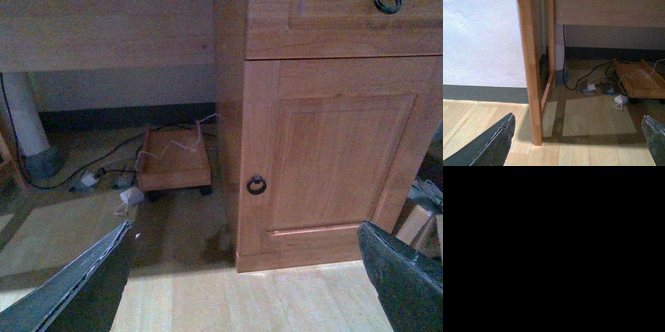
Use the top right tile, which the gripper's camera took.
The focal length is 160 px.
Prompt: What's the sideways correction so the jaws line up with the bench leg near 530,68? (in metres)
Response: 0.113 m left

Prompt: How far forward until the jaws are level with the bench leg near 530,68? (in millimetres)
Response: 384 mm

